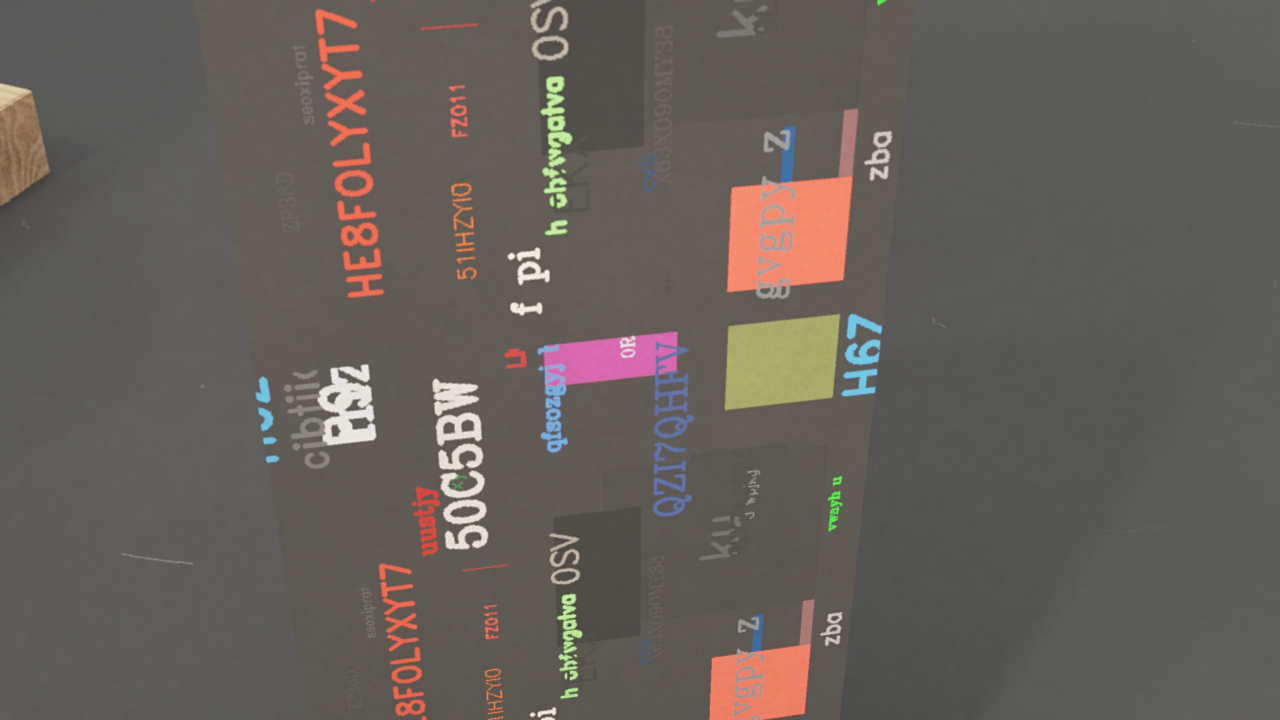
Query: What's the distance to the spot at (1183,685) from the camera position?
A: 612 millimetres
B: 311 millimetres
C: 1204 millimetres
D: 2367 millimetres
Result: B
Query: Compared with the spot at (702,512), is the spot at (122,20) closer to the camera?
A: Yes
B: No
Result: B
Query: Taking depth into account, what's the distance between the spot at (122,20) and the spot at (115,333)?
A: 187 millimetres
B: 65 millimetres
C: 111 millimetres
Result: A
